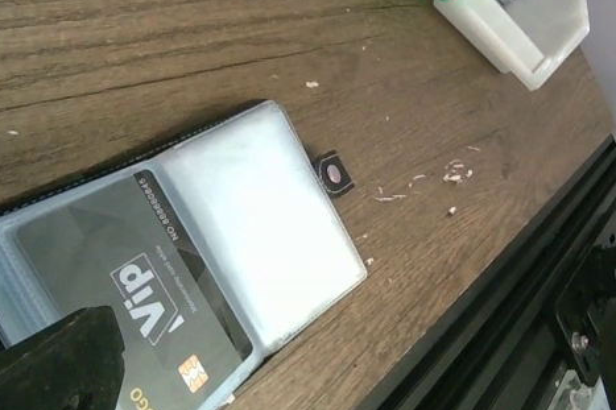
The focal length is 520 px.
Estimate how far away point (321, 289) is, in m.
0.232
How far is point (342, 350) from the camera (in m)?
0.253
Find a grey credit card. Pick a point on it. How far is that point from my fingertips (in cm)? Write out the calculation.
Where the fingertips would meet: pixel (360, 335), depth ≈ 9.5 cm
Grey credit card: pixel (116, 248), depth ≈ 18.3 cm
Forward = object depth − fingertip depth = 18.3 − 9.5 = 8.8 cm
Right of the fingertips ≈ -8.6 cm
Down from the fingertips ≈ 0.1 cm
Straight-line distance = √(forward² + right² + down²) = √(8.8² + (-8.6)² + 0.1²) = 12.3 cm
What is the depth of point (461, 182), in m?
0.367
